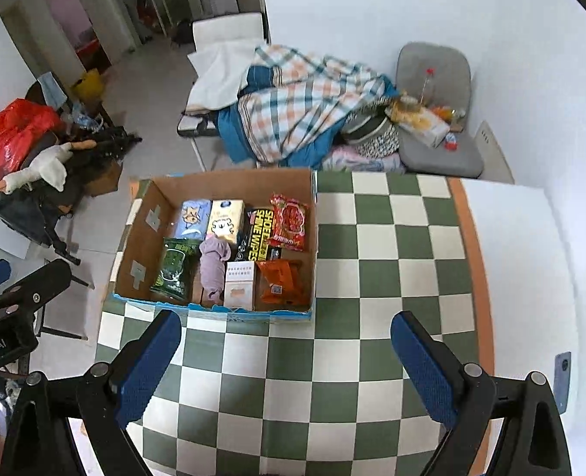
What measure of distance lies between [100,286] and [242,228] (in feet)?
4.308

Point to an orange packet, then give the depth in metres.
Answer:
(283, 280), 0.417 metres

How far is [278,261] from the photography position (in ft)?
1.479

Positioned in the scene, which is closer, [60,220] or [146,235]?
[146,235]

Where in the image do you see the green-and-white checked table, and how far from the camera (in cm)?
(374, 291), 45.6 cm

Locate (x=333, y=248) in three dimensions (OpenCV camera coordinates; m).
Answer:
(0.076, 0.019, 0.498)

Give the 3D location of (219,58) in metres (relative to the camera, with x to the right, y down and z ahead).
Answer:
(-0.348, -0.878, 1.058)

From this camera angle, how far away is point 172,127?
5.905 ft

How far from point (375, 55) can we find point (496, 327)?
44.13 inches

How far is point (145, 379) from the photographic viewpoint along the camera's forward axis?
0.074 metres

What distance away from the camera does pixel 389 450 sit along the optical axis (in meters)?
0.324

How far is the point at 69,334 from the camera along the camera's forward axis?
3.174 ft

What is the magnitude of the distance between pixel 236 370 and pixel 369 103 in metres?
0.992

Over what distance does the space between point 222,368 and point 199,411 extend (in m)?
0.095

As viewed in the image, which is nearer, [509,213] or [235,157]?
[509,213]

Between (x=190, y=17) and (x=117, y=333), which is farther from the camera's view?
(x=190, y=17)

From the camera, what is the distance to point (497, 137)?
807 mm

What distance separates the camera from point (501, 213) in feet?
1.648

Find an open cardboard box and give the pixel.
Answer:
(134, 247)

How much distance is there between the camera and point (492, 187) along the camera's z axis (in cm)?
53.5
